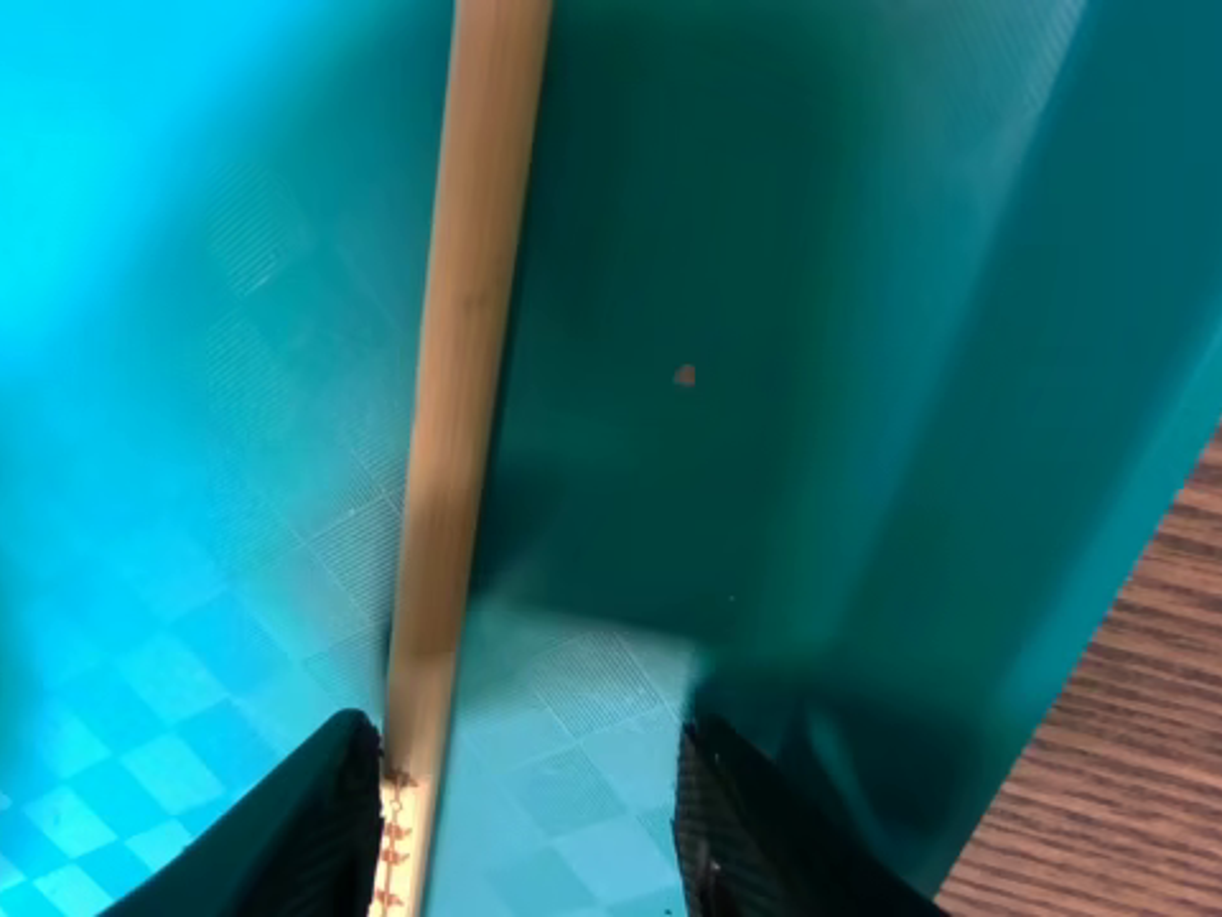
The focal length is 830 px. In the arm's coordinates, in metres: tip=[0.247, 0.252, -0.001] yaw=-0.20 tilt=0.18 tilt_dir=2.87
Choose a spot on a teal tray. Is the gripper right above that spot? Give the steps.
Teal tray: pixel (958, 215)
Spot straight below the gripper: (532, 726)
Gap right in the image ≈ 0.036 m
Gap up in the image ≈ 0.061 m
Image right, in the arm's axes = (cos(yaw), sin(yaw)) = (cos(-0.20), sin(-0.20)) = (0.980, -0.199)
Image up, in the arm's axes = (-sin(yaw), cos(yaw)) = (0.199, 0.980)
Move = gap right × image right + gap up × image up = 0.036 × (0.980, -0.199) + 0.061 × (0.199, 0.980) = (0.047, 0.053) m
New position = tip + move = (0.247, 0.252) + (0.047, 0.053) = (0.294, 0.305) m
Distance to move = √(0.047² + 0.053²) = 0.071 m
Lined up (within 0.02 m)? 0.071 ≥ 0.02, so no
